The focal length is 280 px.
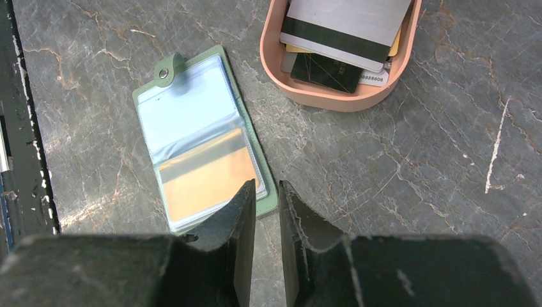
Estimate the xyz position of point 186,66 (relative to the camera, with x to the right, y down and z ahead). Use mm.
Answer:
(-79, -84, 262)

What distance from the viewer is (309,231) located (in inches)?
3.11

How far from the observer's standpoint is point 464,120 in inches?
7.77

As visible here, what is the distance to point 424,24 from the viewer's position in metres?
0.213

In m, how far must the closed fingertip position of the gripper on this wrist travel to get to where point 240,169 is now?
0.082

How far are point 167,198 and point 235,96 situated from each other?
0.108 m

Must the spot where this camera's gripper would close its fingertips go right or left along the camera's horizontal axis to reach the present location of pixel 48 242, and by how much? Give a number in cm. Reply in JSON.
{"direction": "left", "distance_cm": 2.5}

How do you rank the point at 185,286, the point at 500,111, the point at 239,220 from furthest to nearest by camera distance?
the point at 500,111, the point at 239,220, the point at 185,286

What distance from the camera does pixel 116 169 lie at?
0.901 feet

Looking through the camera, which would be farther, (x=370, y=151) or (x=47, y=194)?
(x=47, y=194)

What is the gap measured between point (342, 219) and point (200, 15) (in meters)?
0.231

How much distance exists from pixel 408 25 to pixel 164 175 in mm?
231

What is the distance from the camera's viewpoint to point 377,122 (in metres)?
0.213

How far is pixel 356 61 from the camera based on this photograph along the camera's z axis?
210 millimetres

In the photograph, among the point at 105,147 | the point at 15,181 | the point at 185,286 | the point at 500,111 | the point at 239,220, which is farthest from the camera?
the point at 15,181

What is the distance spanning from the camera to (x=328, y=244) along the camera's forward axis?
0.069 m

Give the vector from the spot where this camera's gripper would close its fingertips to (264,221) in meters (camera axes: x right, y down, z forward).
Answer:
(-0.003, 0.039, 0.079)

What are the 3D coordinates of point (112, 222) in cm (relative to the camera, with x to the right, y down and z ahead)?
(-15.4, 6.6, 26.9)

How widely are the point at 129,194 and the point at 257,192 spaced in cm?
13.6

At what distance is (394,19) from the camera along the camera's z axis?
7.82 inches

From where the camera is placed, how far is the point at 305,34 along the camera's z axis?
220 millimetres

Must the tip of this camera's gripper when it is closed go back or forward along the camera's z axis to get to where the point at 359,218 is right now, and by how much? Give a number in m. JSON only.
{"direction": "forward", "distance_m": 0.059}

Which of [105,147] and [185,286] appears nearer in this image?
[185,286]

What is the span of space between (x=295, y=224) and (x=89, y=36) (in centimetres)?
34.1

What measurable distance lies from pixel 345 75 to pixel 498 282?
201mm

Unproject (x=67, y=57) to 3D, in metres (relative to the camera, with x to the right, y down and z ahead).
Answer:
(-0.230, -0.110, 0.312)

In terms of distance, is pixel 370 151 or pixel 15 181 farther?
pixel 15 181
